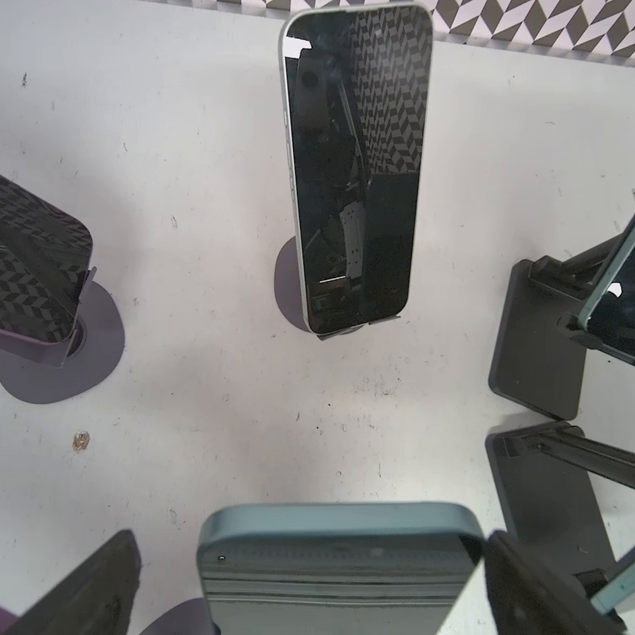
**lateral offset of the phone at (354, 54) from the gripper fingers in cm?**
right by 2.7 centimeters

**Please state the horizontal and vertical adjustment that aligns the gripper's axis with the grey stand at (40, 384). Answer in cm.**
left by 17.4 centimeters, down by 4.7 centimeters

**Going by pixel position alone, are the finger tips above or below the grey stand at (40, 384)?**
below

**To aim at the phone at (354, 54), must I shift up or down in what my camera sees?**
up

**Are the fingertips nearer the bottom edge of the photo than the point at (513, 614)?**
no

